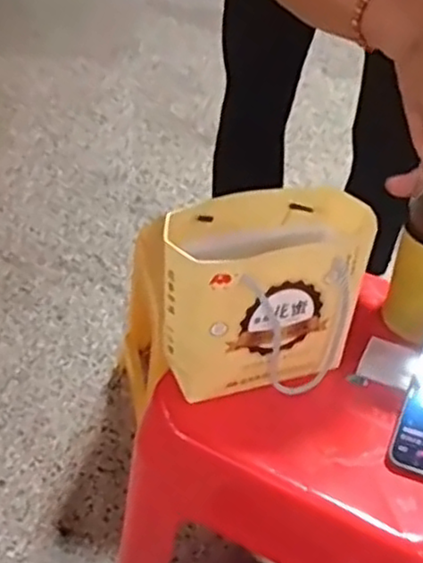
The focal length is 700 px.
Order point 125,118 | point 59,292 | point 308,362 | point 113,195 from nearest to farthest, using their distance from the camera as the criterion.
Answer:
point 308,362 → point 59,292 → point 113,195 → point 125,118

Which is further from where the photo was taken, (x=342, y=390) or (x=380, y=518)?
(x=342, y=390)

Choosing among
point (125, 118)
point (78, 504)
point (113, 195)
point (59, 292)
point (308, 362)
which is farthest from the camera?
point (125, 118)

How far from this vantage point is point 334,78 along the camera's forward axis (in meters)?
2.144

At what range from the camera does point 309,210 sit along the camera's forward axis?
1.974 feet

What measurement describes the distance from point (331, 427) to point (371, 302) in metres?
0.185

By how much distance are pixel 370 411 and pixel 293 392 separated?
6.9cm

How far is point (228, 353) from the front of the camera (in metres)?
0.568

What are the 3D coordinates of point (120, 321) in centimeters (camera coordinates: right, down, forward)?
(-17.9, 8.1, 138.6)

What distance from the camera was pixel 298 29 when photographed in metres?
1.068

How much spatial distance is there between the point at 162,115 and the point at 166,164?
0.229 m

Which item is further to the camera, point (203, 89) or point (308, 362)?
point (203, 89)

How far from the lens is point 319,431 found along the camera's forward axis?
58.4cm

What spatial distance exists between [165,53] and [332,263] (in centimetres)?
184.7

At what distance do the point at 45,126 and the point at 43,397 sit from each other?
3.007 ft

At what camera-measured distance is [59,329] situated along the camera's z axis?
134.2cm

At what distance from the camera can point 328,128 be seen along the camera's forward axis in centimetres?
197.2

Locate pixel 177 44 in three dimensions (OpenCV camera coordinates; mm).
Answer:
(-107, -725, 2300)

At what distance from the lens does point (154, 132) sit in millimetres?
1934

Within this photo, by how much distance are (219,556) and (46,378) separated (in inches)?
18.13

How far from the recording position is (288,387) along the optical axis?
0.612m

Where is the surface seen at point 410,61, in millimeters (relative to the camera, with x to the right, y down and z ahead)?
(156, -169, 578)

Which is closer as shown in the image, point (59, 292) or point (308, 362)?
point (308, 362)
